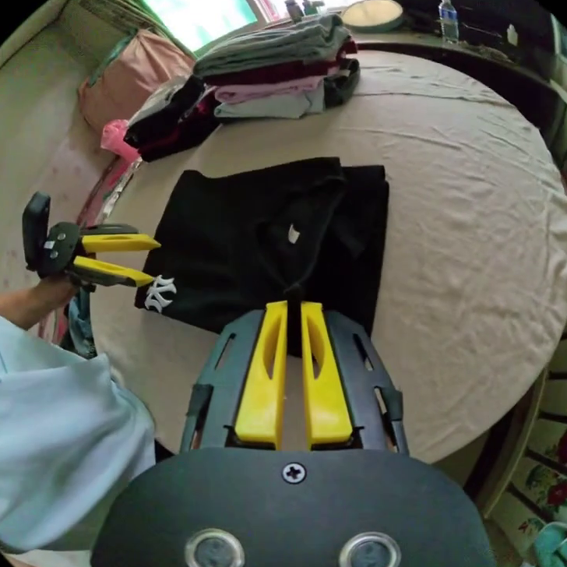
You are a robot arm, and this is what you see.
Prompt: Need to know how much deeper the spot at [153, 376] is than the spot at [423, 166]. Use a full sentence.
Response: The difference in camera distance, the spot at [153, 376] minus the spot at [423, 166], is 6.1 centimeters.

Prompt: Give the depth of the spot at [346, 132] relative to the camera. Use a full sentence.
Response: The depth of the spot at [346, 132] is 43.5 centimeters.

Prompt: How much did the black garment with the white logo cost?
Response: I can't tell its price from the photo.

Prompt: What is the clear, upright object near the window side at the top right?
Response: A plastic bottle

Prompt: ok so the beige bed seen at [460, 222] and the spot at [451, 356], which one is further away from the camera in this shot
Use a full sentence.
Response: When the beige bed seen at [460, 222] and the spot at [451, 356] are compared by camera distance, the farther is the beige bed seen at [460, 222].

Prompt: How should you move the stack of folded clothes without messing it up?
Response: Support it from below and keep it level

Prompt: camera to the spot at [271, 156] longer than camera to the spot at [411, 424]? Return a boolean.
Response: true

